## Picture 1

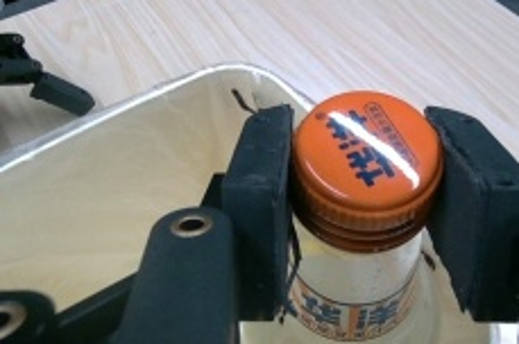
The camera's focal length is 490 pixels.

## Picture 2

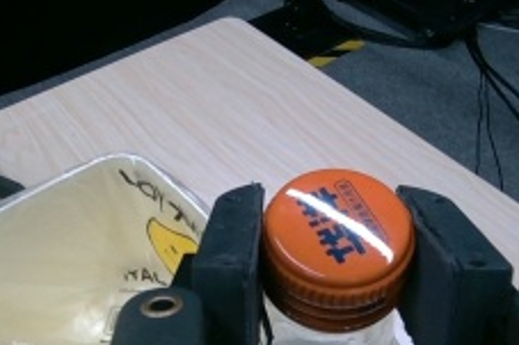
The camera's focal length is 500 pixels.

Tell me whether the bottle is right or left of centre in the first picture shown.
right
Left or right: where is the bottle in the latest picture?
right
